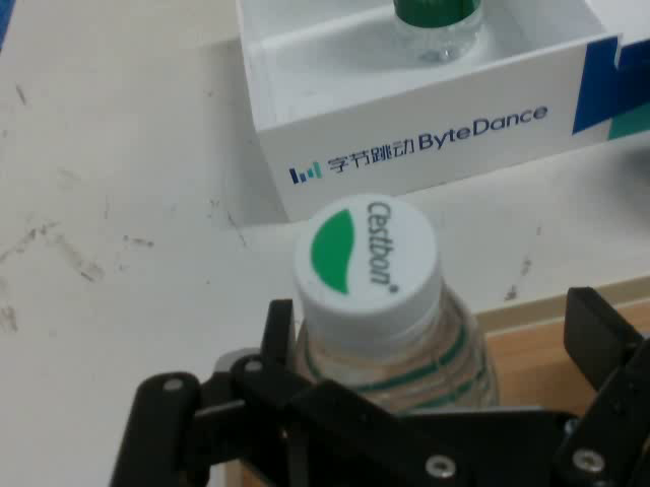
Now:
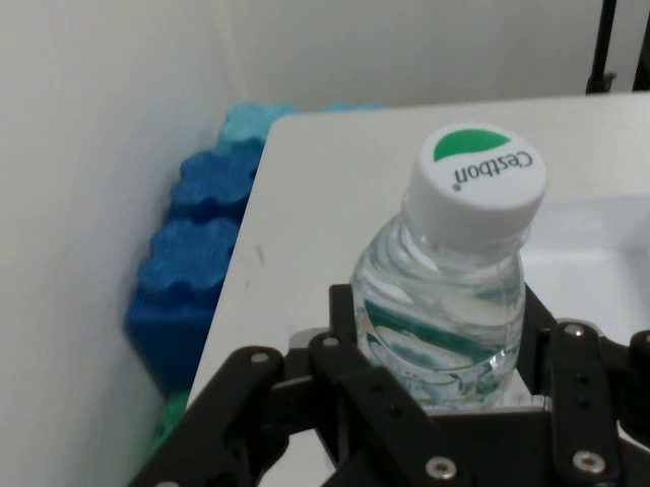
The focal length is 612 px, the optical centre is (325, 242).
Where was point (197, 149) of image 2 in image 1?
out of view
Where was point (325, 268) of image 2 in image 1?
[94, 82]
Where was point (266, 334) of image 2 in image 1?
[19, 171]
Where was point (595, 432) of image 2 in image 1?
on the gripper
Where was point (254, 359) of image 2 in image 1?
on the gripper
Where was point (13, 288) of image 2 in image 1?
out of view
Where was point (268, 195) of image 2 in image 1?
[22, 23]
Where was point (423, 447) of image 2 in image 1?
on the gripper
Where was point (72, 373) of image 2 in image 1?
out of view
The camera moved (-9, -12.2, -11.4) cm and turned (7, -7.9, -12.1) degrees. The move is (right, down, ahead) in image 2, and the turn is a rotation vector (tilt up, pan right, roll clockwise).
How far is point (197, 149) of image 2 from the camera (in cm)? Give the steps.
In image 1: out of view, so can't triangulate
Depth: about 101.6 cm
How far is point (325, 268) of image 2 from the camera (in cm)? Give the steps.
In image 1: (94, 82)
Lens distortion: small
With the camera's turn undone = (94, 82) rotated by (-7, 7.9, 12.1) degrees = (219, 131)
Parallax in y = 131 - 268 = -137 px
Pixels from centre = 131 - 242 = -111 px
Depth = (focal length * move down - pixels from centre * move ahead) / parallax = (612 * (-12.2) - (-111) * (-11.4)) / (-137) = (-7466.4 - 1265.4) / (-137) = -8731.8 / (-137) = 63.7 cm
